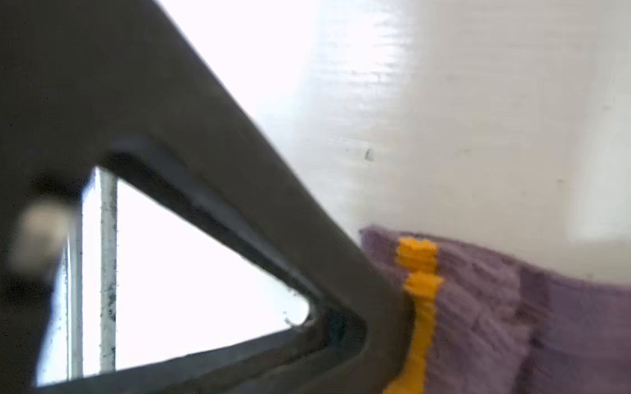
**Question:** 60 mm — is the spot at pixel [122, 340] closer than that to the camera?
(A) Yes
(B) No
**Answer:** (B) No

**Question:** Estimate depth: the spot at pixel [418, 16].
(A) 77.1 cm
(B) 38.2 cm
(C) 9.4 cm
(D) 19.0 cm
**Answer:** (C) 9.4 cm

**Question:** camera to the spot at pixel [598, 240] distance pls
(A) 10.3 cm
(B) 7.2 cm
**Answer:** (B) 7.2 cm

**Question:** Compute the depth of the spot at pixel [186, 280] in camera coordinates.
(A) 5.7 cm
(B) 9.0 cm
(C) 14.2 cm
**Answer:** (C) 14.2 cm

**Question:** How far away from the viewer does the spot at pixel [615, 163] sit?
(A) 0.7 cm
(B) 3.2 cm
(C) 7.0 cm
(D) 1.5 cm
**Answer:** (C) 7.0 cm

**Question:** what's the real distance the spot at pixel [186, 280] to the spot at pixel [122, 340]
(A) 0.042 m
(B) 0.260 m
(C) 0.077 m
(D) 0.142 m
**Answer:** (A) 0.042 m

